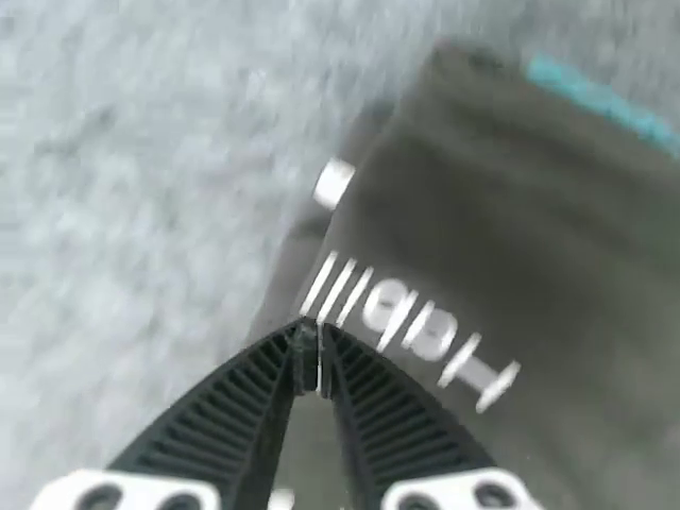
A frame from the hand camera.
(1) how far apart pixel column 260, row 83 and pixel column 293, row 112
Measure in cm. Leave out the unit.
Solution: 1.3
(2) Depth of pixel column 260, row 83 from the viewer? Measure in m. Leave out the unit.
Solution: 0.150
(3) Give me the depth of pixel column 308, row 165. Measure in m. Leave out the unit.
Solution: 0.159
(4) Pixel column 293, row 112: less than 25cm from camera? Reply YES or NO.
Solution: YES
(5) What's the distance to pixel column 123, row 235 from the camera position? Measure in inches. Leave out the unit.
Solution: 6.6
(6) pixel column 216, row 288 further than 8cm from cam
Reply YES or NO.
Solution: YES
